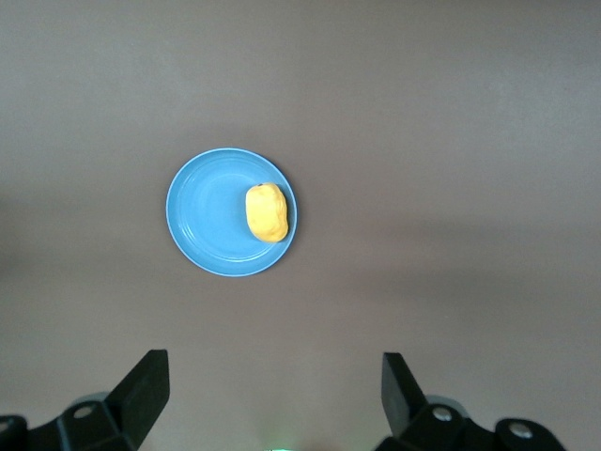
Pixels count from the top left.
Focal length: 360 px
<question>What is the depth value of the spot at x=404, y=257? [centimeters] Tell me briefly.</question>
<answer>Around 57.4 centimetres.</answer>
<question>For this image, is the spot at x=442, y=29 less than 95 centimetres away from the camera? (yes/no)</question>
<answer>yes</answer>
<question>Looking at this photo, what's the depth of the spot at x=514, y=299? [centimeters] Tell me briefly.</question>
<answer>57.9 centimetres.</answer>
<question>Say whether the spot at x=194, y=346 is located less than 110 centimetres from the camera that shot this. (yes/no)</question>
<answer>yes</answer>
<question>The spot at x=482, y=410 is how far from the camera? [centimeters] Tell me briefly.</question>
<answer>That's 62.3 centimetres.</answer>
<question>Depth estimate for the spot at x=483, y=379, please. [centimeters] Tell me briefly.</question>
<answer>61.1 centimetres or so.</answer>
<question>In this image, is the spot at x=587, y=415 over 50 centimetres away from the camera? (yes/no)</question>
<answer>yes</answer>
